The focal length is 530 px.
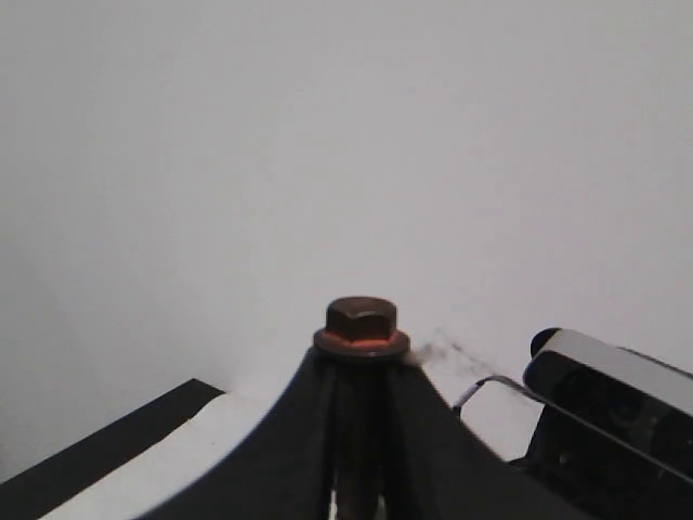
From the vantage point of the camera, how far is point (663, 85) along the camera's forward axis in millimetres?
489

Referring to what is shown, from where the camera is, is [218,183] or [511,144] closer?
[511,144]

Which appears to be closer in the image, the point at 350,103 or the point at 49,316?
the point at 350,103

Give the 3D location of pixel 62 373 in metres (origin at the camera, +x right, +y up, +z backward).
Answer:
(-0.497, -0.238, -0.940)

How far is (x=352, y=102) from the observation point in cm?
62.3

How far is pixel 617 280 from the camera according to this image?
1.788 ft

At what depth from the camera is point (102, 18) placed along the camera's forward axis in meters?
0.755

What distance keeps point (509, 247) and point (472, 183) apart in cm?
8.0

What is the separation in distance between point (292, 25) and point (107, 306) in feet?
1.782

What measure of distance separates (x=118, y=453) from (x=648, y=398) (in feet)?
2.117

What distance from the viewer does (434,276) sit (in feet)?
2.070

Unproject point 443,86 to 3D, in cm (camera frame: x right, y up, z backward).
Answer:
(10.2, 16.1, -57.3)

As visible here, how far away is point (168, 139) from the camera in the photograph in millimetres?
753

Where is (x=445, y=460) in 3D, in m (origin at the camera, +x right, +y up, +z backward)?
(0.014, -0.031, -0.074)

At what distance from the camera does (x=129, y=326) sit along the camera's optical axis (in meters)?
0.866

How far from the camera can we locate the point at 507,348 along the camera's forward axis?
613 millimetres

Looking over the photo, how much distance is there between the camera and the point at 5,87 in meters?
0.860

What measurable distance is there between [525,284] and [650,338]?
0.423ft

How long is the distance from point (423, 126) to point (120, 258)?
1.732 ft

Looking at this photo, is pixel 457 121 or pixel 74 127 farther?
pixel 74 127

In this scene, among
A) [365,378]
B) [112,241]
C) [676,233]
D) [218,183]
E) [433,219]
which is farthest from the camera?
[112,241]

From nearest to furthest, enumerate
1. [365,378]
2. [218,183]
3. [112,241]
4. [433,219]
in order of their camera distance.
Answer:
[365,378] < [433,219] < [218,183] < [112,241]

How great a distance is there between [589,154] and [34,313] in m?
0.910
